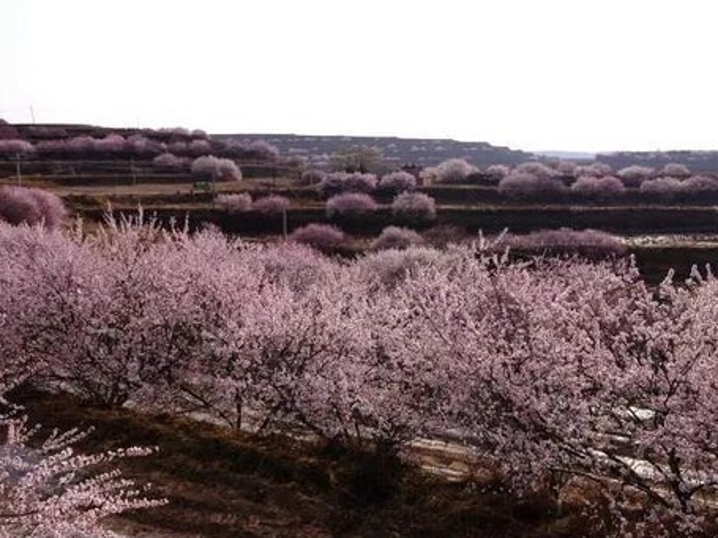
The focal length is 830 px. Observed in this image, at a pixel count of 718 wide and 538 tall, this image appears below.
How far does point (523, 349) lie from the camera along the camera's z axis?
11172mm

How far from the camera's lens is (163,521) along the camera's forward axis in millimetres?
12406

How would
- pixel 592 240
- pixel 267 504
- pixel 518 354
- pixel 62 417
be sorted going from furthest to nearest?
pixel 592 240 > pixel 62 417 > pixel 267 504 > pixel 518 354

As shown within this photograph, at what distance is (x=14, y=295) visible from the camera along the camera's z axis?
1778 centimetres

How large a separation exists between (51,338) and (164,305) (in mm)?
2606

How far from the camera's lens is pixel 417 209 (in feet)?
231

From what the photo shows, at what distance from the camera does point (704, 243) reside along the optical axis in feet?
198

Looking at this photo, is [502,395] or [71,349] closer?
[502,395]

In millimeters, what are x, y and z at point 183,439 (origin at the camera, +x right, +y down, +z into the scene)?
(-3224, 3150, 15622)

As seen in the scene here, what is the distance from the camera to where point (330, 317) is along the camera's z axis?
14.8 m

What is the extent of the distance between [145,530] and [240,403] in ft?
12.8

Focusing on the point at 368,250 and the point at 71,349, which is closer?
the point at 71,349

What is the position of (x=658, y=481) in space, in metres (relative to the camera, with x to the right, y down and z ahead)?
(4.23, 3.01, 11.48)

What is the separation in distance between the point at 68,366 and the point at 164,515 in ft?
20.1

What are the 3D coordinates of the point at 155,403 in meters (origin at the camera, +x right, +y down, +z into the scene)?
(-4.23, 2.80, 17.67)

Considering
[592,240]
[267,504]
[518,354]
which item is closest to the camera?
[518,354]

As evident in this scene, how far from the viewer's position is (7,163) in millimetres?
78266

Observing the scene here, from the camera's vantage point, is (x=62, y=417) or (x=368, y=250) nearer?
(x=62, y=417)

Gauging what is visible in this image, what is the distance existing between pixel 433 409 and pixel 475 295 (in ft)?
6.37

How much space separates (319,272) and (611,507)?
28148 mm

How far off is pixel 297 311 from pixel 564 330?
18.9 ft

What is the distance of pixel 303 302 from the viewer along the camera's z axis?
15857 mm

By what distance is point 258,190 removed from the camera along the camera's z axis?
76.4m
